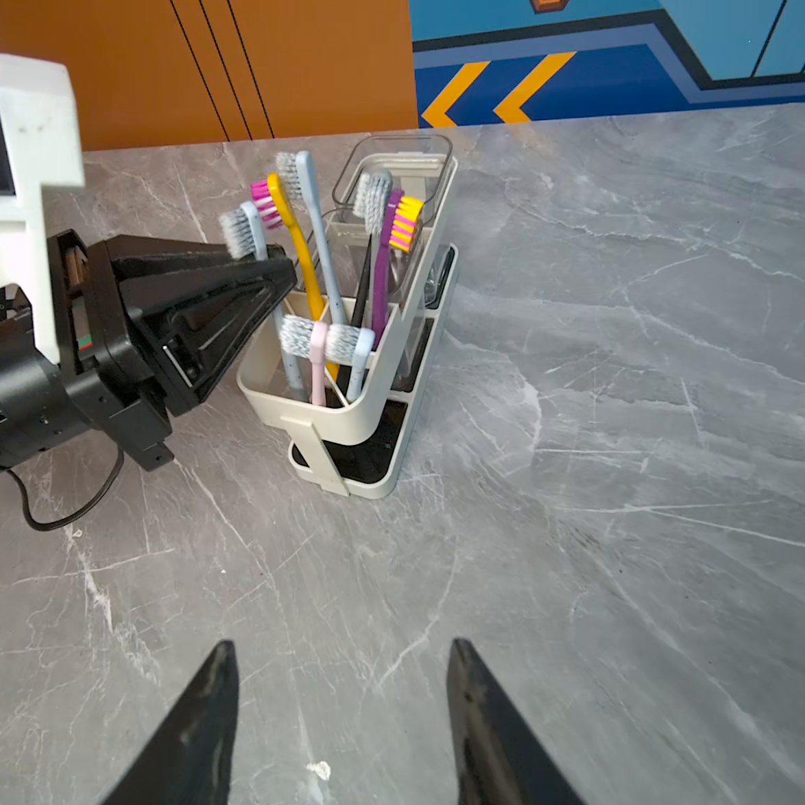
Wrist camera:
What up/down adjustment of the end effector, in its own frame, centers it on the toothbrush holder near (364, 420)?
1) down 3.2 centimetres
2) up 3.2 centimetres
1
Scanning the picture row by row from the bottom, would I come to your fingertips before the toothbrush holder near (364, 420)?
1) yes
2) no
1
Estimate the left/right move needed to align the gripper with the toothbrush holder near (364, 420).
1 centimetre to the right
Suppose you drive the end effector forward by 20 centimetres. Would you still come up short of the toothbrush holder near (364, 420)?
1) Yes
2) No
2
